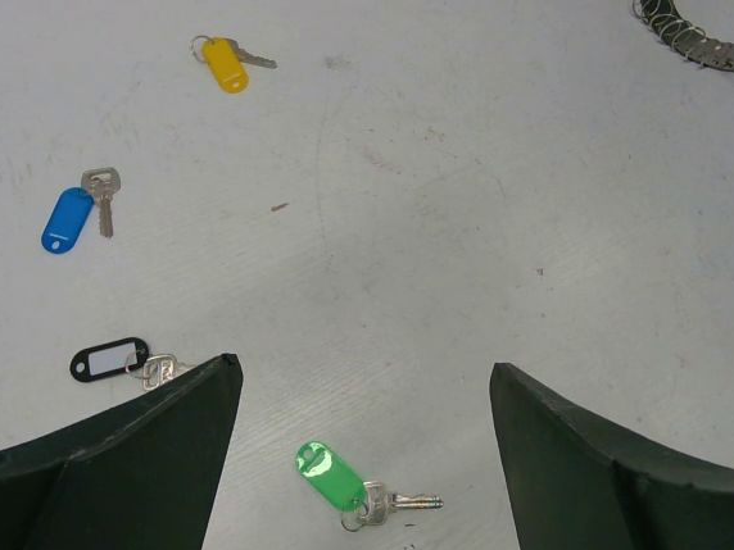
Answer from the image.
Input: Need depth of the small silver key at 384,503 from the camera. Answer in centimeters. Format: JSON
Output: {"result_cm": 29.9}
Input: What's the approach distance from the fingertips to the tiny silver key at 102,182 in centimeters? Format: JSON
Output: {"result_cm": 20.6}
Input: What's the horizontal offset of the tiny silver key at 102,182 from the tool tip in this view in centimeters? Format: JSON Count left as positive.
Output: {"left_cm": 19.1}
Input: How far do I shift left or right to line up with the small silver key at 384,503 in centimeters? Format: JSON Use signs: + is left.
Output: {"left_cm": -0.7}
